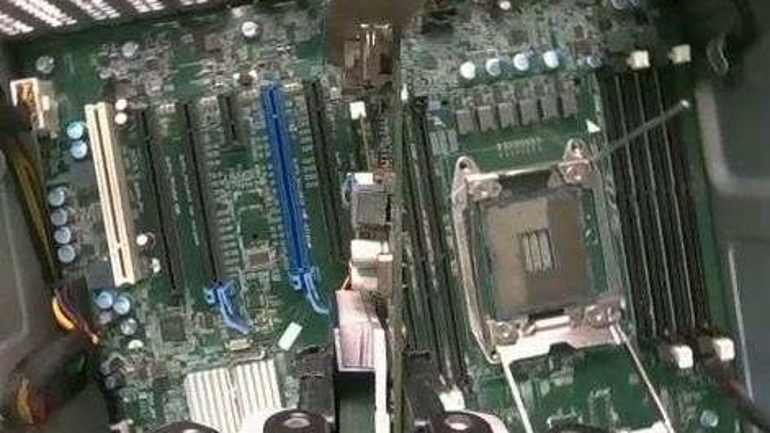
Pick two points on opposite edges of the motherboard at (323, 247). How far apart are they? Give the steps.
Real size: about 30.9 cm
Endpoints: (89, 291), (701, 178)
Size in pixels = sqrt((701 - 89)^2 + (291 - 178)^2) = 622 px
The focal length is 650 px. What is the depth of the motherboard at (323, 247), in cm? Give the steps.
Distance = focal length * real size / size in pixels = 650 * 30.9 / 622 = 32.3 cm
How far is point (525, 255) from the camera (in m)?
0.32
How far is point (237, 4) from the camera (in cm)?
31.4
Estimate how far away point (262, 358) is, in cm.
31.4
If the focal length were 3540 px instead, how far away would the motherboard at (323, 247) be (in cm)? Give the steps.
Distance = focal length * real size / size in pixels = 3540 * 30.9 / 622 = 175.9 cm
